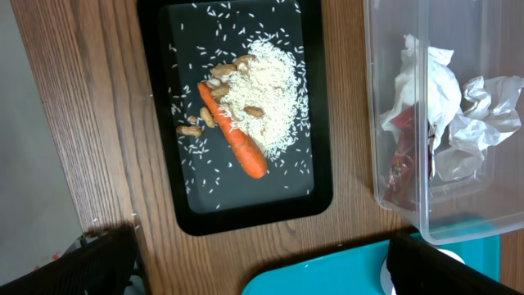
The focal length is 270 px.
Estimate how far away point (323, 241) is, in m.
0.377
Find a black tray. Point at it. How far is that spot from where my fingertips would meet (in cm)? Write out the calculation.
Where the fingertips would meet: pixel (260, 242), depth ≈ 9.5 cm
Black tray: pixel (248, 201), depth ≈ 34.5 cm
Forward = object depth - fingertip depth = 34.5 - 9.5 = 25.0 cm
Right of the fingertips ≈ -1.8 cm
Down from the fingertips ≈ 3.6 cm
Total distance = sqrt(forward^2 + right^2 + down^2) = sqrt(25.0^2 + (-1.8)^2 + 3.6^2) = 25.3 cm
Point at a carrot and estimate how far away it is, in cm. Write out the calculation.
Location: (250, 156)
Opposite edges: (203, 83), (262, 176)
Span in pixels = sqrt((262 - 203)^2 + (176 - 83)^2) = 110 px
Physical span ≈ 12.6 cm
Distance from the camera = focal length * physical span / span in pixels = 270 * 12.6 / 110 = 30.9 cm
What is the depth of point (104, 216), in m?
0.318
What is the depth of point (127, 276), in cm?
9.1
